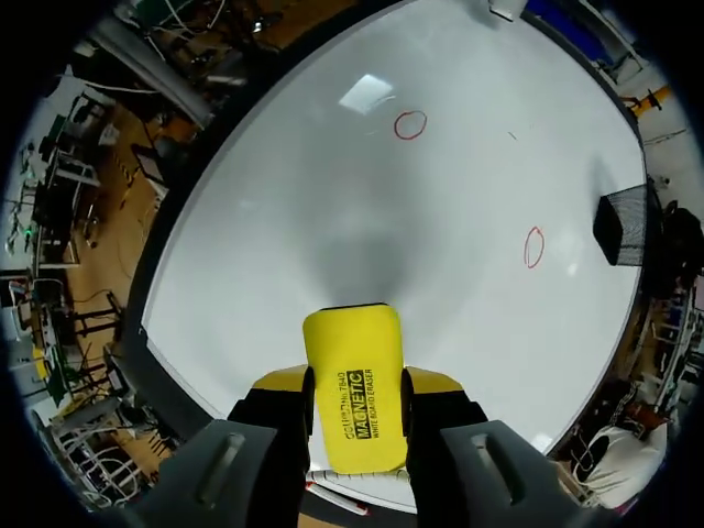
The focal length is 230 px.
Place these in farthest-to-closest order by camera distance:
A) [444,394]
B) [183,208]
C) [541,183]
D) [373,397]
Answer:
1. [183,208]
2. [541,183]
3. [373,397]
4. [444,394]

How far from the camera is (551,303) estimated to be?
174 millimetres

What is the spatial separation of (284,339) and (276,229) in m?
0.095

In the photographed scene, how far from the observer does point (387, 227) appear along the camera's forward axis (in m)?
0.182

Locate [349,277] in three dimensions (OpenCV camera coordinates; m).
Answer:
(-0.007, 0.007, 0.185)

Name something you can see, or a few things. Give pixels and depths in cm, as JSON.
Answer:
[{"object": "yellow rectangular eraser", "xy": [350, 380], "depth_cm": 9.8}]

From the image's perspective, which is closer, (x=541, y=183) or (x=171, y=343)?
(x=541, y=183)

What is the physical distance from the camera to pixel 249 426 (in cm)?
5.3

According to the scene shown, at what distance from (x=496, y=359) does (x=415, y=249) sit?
131 millimetres

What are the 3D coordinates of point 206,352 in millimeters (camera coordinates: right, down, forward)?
(-159, 88, 195)

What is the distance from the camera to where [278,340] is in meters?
0.189

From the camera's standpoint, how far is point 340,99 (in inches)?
7.18

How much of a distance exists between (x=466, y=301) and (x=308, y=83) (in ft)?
0.877

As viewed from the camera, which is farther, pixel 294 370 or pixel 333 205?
pixel 333 205

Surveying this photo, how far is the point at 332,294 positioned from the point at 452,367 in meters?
0.124

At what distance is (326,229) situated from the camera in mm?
185

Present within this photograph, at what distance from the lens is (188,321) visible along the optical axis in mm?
196

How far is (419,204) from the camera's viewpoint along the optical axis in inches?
7.11
